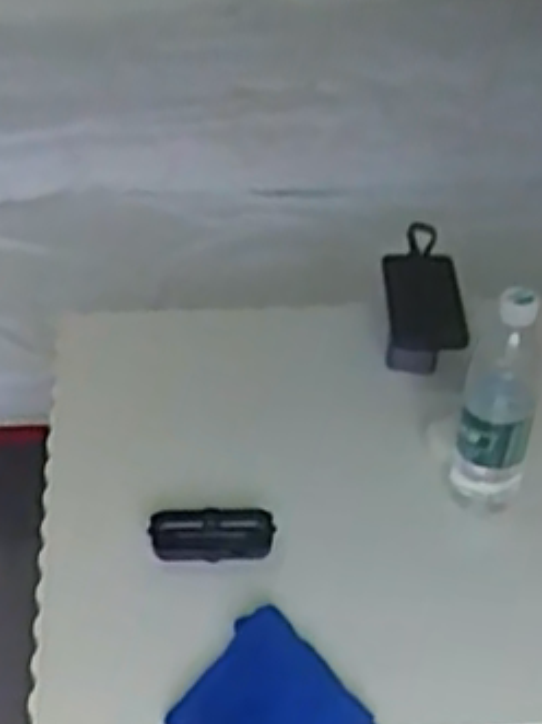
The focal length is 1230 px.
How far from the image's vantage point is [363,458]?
46.59 inches

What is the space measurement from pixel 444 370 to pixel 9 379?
0.65 meters

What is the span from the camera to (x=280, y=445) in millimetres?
1208

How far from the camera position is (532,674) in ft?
3.41

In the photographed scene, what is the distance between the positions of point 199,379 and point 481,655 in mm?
391

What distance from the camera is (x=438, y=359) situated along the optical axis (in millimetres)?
1210

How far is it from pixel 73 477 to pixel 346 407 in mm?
277

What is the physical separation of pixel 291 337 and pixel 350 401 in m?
0.09

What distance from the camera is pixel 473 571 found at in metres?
1.10

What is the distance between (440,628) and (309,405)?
0.27 meters

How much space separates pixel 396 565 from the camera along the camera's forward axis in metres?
1.11

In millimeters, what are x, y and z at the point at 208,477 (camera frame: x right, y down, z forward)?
(-60, 112, 1188)

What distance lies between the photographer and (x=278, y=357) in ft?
4.05

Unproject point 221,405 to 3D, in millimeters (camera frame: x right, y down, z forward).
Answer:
(-49, 44, 1220)

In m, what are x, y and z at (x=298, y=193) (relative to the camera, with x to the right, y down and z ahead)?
(0.040, -0.248, 1.882)

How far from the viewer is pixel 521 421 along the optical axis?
3.418 feet

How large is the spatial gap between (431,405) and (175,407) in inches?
9.96

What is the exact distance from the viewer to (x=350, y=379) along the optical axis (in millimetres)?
1237
